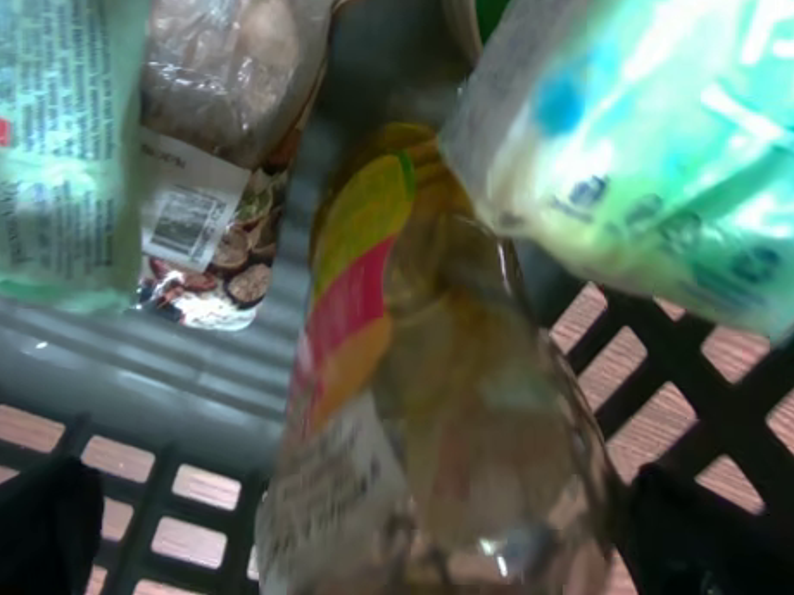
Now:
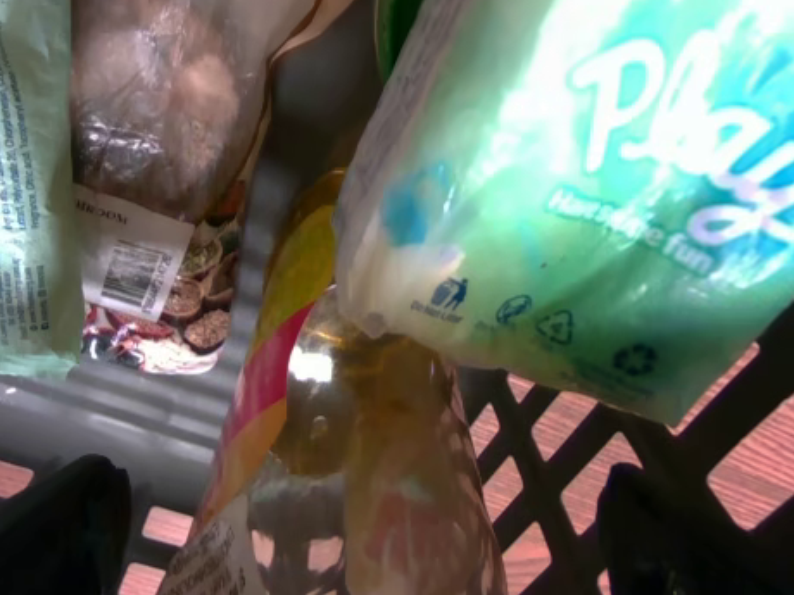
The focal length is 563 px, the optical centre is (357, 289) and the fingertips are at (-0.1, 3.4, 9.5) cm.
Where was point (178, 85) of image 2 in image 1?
[246, 26]
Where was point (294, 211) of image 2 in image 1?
[346, 163]
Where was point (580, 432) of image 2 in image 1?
[629, 382]
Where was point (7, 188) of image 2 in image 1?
[86, 116]
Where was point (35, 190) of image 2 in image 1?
[112, 119]
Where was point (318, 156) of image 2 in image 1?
[369, 113]
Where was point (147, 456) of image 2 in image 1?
[174, 415]
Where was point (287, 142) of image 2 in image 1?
[337, 98]
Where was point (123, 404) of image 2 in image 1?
[153, 361]
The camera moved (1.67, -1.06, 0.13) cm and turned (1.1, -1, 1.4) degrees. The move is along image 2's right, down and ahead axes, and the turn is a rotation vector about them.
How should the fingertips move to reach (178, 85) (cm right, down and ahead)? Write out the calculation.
Same point in image 1: (246, 26)
Lens distortion: small
Corrected for the turn = (246, 26) rotated by (-1.1, 1, -1.4) degrees = (251, 43)
Shift in x = 251 − 178 = 73 px
Pixels from centre = 251 − 357 = -106 px
Depth = (focal length × move right − pixels from centre × move ahead) / shift = (563 × 1.67 − (-106) × 0.13) / 73 = (940.21 − (-13.78)) / 73 = 953.99 / 73 = 13.1 cm
Right of the camera = (x − centre x) × depth / focal length = (178 − 357) × 13.1 / 563 = -4.2 cm
Down from the camera = (y − centre y) × depth / focal length = (85 − 289) × 13.1 / 563 = -4.7 cm
From the fingertips = (right, down, depth) − fingertips = (-4.2, -4.7, 13.1) − (-0.1, 3.4, 9.5) = (-4.1, -8.1, 3.6) cm
Would closing now pinch that exact spot? no
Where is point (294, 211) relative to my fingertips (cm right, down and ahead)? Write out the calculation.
Same point in image 1: (346, 163)
Lens distortion: small
Corrected for the turn = (346, 163) rotated by (-1.1, 1, -1.4) degrees = (353, 175)
Shift in x = 353 − 294 = 59 px
Pixels from centre = 353 − 357 = -4 px
Depth = (focal length × move right − pixels from centre × move ahead) / shift = (563 × 1.67 − (-4) × 0.13) / 59 = (940.21 − (-0.52)) / 59 = 940.73 / 59 = 15.9 cm
Right of the camera = (x − centre x) × depth / focal length = (294 − 357) × 15.9 / 563 = -1.8 cm
Down from the camera = (y − centre y) × depth / focal length = (211 − 289) × 15.9 / 563 = -2.2 cm
From the fingertips = (right, down, depth) − fingertips = (-1.8, -2.2, 15.9) − (-0.1, 3.4, 9.5) = (-1.7, -5.6, 6.4) cm
Would closing now pinch that exact spot? no
